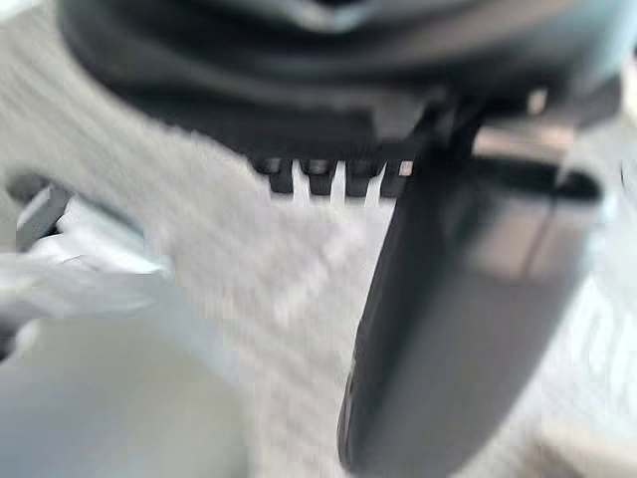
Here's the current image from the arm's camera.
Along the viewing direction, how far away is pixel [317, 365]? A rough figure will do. 64 cm
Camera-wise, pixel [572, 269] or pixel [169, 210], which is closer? pixel [572, 269]
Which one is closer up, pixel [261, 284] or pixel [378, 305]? pixel [378, 305]
